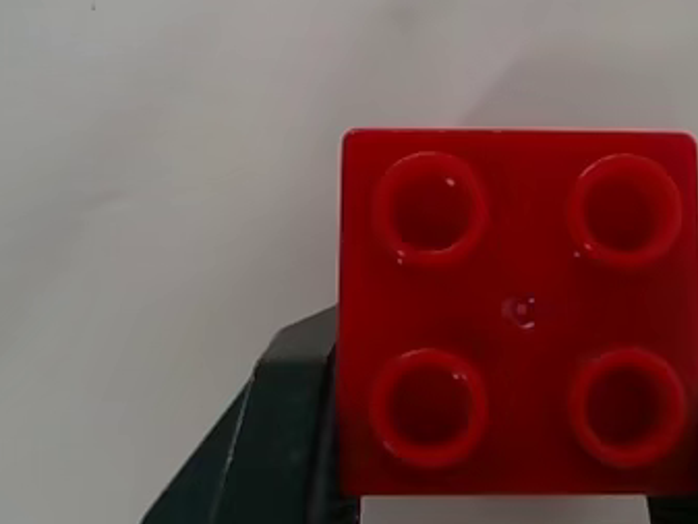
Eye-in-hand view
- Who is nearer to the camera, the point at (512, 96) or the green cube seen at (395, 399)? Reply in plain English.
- I can't answer that: there isn't a green cube in the photo.
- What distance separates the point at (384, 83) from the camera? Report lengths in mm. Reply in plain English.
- The picture puts the point at (384, 83) at a depth of 124mm.
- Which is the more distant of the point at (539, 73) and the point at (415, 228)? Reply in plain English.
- Between the point at (415, 228) and the point at (539, 73), the one that lies farther from the camera is the point at (539, 73).
